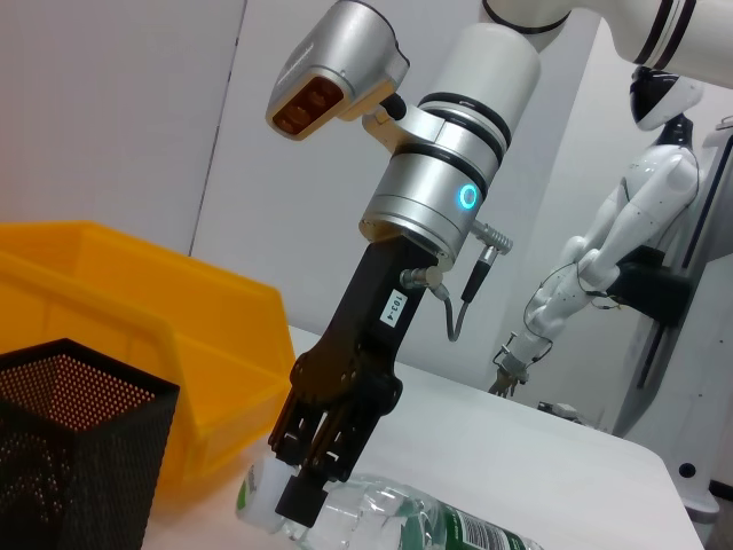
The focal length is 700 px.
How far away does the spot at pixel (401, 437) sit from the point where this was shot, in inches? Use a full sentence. The spot at pixel (401, 437) sits 24.7 in from the camera.
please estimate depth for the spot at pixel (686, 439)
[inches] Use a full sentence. From the viewpoint of this photo, the spot at pixel (686, 439) is 79.5 in away.
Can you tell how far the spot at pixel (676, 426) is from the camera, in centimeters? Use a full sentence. In camera coordinates, the spot at pixel (676, 426) has a depth of 201.7 cm.
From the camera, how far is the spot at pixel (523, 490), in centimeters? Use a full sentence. The depth of the spot at pixel (523, 490) is 59.0 cm.
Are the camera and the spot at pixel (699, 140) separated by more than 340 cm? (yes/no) no
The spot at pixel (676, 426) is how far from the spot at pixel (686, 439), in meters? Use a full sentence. The spot at pixel (676, 426) lies at a distance from the spot at pixel (686, 439) of about 0.047 m.
